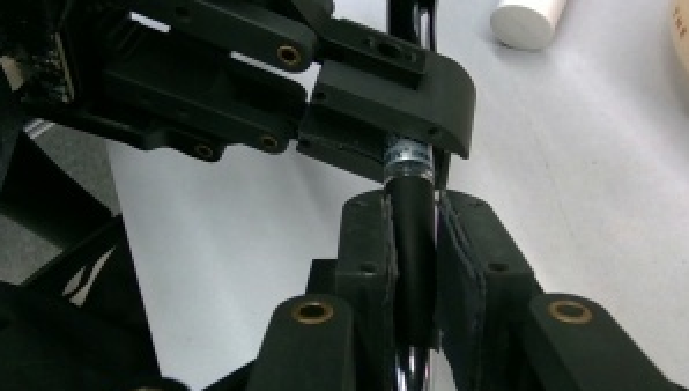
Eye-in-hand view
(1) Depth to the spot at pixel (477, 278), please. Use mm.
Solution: 71 millimetres
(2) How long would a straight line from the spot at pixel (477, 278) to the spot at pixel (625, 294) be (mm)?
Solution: 110 millimetres
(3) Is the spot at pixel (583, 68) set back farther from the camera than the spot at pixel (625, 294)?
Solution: Yes
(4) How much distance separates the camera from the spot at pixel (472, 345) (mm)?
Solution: 71 millimetres
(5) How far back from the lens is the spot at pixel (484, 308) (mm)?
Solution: 69 millimetres
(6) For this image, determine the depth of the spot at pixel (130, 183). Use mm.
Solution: 242 millimetres
